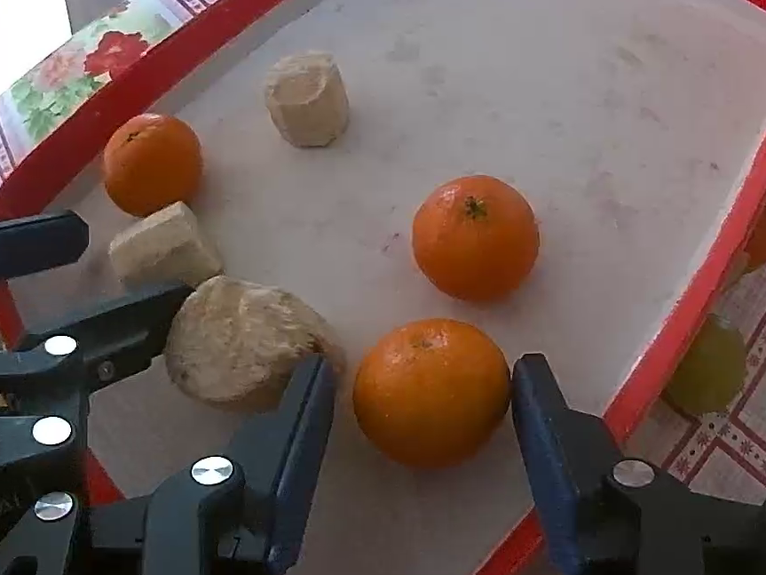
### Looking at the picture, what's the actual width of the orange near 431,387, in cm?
3.3 cm.

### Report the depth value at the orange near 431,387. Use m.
0.101 m.

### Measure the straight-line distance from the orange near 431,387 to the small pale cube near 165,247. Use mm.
90 mm.

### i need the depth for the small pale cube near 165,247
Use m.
0.145 m.

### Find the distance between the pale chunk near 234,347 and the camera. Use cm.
12.1 cm.

